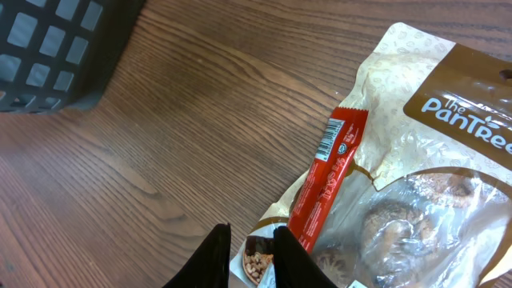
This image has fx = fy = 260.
What side-to-side motion aligns the claw with the red stick packet at 342,138?

right by 6.1 cm

Measured only along the gripper's pointing direction, how far away from the fingertips is the red stick packet at 342,138?

~9.4 cm

